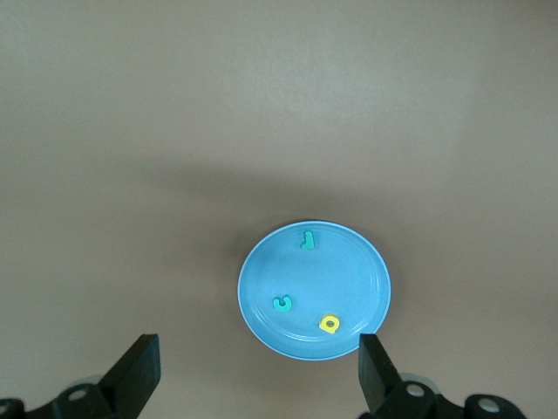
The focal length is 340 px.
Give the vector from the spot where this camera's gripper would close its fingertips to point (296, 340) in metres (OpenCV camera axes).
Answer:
(0.030, 0.116, 0.308)

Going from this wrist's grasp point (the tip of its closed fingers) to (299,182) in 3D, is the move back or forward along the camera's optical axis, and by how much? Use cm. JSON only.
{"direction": "forward", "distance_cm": 26.6}

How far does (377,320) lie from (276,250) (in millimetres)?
162

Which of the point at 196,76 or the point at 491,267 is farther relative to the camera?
the point at 491,267

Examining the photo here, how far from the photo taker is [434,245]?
0.443 metres

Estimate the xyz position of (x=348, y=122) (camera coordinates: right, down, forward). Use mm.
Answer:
(81, -110, 410)

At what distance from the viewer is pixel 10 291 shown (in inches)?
19.05

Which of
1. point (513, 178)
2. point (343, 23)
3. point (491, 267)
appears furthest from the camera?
point (491, 267)

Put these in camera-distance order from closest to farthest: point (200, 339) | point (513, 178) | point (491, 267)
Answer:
point (513, 178) → point (491, 267) → point (200, 339)

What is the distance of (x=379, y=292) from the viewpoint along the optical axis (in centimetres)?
44.8

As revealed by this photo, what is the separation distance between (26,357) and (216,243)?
0.354 meters

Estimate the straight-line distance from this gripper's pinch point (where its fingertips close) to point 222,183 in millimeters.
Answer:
295

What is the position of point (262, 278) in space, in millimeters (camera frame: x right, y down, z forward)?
(-25, 87, 455)

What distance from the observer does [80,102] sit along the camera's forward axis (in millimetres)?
417

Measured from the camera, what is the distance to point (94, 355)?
19.86 inches

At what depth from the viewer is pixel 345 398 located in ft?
1.656

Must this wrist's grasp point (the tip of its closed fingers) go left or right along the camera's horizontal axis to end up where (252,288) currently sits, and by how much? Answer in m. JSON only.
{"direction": "left", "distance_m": 0.029}

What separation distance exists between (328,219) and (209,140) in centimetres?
18.1

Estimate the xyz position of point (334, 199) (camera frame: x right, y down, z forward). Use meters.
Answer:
(0.067, -0.018, 0.433)

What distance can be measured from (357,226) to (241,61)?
9.82 inches

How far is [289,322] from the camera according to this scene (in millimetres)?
471

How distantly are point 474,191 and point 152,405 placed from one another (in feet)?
1.842

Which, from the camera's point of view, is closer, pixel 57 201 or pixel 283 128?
pixel 283 128

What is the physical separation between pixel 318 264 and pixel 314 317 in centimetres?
7.9

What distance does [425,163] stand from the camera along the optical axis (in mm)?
418

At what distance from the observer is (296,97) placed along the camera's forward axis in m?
0.406

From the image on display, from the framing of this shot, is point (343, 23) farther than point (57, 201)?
No
